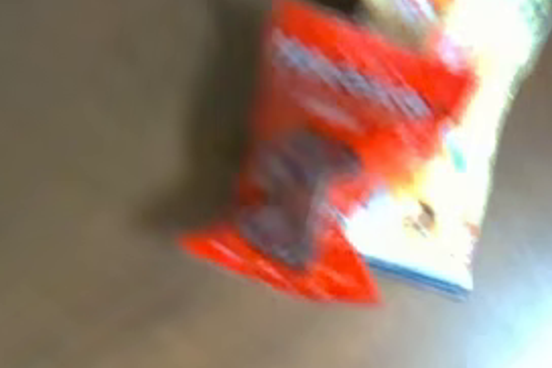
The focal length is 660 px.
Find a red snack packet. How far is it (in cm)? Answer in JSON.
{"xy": [358, 100], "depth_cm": 34.1}
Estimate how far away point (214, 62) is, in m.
0.41
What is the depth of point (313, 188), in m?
0.34
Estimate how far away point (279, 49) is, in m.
0.36
